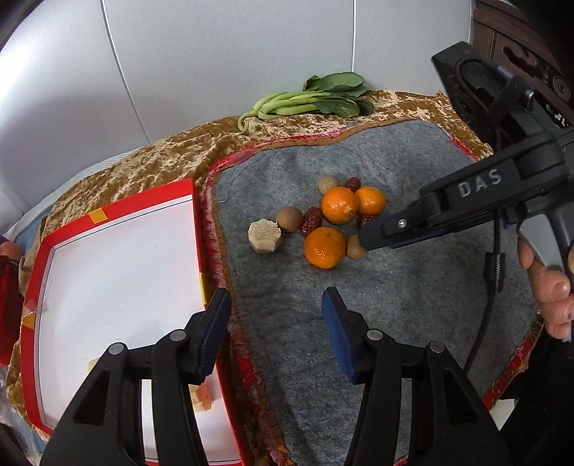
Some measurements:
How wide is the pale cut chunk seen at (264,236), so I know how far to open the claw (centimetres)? 2.8cm.
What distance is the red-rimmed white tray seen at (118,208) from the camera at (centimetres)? 21.0cm.
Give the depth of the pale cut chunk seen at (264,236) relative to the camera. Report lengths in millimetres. 185mm.
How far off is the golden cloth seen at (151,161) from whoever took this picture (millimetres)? 267mm.
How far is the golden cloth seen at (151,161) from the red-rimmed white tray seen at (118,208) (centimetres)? 9.3cm.
